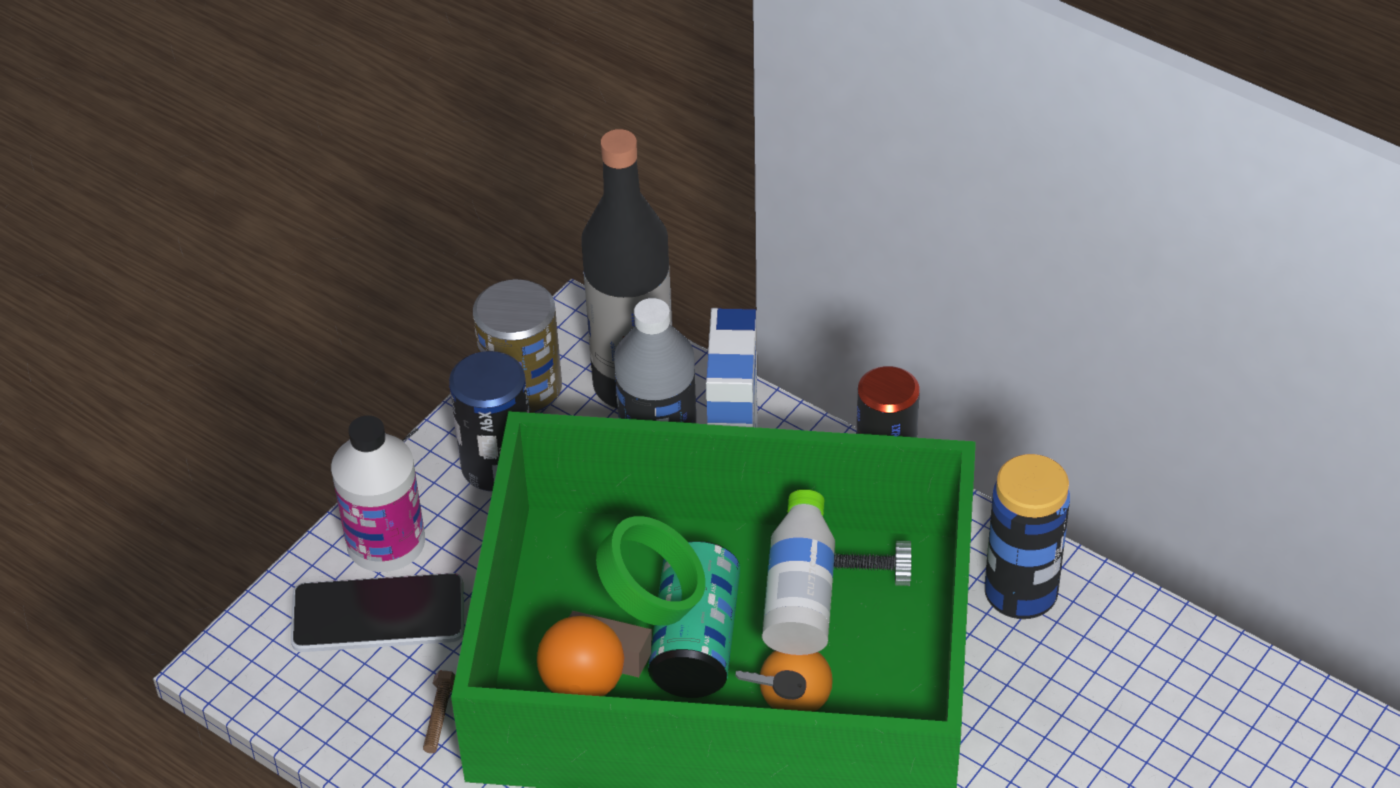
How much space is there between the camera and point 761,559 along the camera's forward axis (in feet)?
7.755

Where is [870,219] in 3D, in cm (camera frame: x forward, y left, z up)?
(279.1, -17.6, 18.0)

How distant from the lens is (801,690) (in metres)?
2.196

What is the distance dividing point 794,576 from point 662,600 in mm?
109

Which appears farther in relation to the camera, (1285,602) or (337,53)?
(337,53)

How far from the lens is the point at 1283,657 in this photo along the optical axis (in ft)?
7.496

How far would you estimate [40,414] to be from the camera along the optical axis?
3.608 meters

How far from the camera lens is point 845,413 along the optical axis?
303.9 centimetres

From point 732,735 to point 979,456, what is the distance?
87.6 cm

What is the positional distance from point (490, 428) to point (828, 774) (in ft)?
1.449

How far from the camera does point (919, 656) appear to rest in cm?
229.1

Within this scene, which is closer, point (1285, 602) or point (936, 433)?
point (1285, 602)

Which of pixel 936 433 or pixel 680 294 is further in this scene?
pixel 680 294

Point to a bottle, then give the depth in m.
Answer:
(800, 578), 2.200 m

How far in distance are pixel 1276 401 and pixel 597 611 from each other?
2.336 feet

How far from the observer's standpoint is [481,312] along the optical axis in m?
2.421

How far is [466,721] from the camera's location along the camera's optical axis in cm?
215.4

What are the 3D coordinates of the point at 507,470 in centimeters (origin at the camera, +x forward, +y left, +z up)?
(228.5, 16.2, -6.4)
